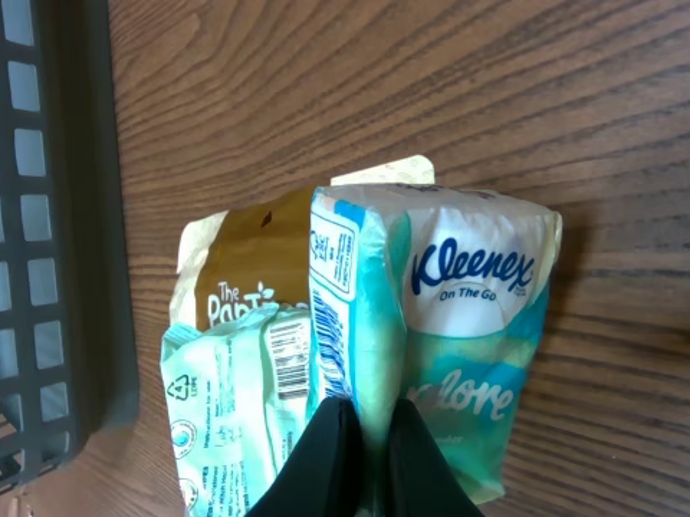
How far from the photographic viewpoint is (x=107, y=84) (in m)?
0.30

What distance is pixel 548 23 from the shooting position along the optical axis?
0.12 metres

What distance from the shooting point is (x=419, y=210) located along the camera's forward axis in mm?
75

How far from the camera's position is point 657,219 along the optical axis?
0.10 m

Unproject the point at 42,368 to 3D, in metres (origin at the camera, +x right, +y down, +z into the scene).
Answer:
(-0.169, 0.062, 0.267)

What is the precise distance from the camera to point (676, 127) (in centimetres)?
10.0

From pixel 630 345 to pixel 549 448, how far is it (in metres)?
0.04

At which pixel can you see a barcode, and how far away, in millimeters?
[286,352], 154 millimeters

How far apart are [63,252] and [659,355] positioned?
0.952ft

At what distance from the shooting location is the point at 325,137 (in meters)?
0.18

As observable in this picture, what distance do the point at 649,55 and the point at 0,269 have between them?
11.64 inches

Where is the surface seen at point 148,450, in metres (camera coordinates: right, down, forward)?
(-0.133, 0.130, 0.320)

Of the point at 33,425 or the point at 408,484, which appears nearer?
the point at 408,484

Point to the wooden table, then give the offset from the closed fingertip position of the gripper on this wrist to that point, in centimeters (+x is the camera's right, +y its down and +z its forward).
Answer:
[680, 171], offset (7.2, -5.3, 0.5)

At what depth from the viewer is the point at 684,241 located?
3.97 inches

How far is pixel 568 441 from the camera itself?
123 mm

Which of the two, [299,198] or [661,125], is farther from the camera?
[299,198]

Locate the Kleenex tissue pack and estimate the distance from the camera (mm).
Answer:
(469, 316), 88 mm

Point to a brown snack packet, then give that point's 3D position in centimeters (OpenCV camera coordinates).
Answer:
(240, 266), at (-4.2, 0.3, 19.1)

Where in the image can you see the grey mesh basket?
[2, 216]

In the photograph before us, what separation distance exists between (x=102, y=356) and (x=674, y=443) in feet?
0.99

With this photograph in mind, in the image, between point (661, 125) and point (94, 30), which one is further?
point (94, 30)
